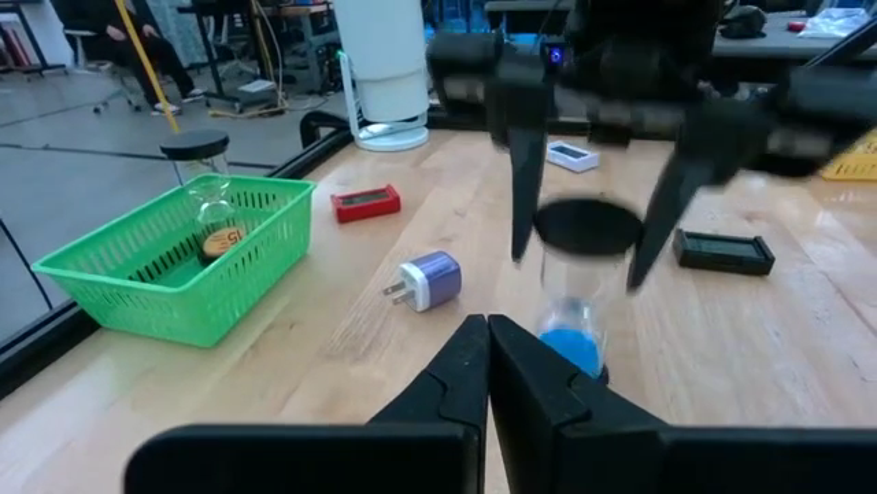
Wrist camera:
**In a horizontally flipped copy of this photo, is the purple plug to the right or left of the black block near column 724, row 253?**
right

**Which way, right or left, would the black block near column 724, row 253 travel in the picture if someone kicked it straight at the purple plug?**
left

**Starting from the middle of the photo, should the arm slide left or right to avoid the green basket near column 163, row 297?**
right

